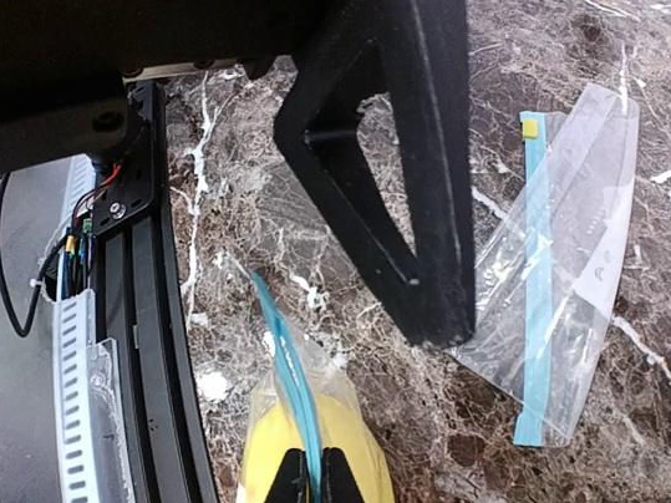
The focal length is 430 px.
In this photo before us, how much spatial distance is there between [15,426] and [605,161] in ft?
1.495

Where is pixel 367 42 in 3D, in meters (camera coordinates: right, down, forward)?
(0.007, -0.040, 0.075)

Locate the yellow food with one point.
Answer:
(362, 466)

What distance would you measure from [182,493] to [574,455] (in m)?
0.203

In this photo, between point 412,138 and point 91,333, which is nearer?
point 412,138

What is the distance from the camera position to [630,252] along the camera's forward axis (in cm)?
19.2

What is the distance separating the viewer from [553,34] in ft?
0.927

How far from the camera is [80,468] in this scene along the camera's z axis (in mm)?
222

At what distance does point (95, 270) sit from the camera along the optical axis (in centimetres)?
30.5

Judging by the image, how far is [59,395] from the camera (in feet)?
0.839

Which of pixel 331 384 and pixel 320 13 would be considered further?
pixel 331 384

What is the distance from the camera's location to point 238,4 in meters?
0.077

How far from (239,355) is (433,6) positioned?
0.210 metres

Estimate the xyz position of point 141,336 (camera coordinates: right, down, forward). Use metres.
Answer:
(-0.129, 0.057, 0.260)

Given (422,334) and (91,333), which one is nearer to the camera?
(422,334)

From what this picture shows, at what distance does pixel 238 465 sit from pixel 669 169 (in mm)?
302

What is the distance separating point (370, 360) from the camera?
0.692 feet

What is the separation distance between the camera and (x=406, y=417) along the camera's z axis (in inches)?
7.56
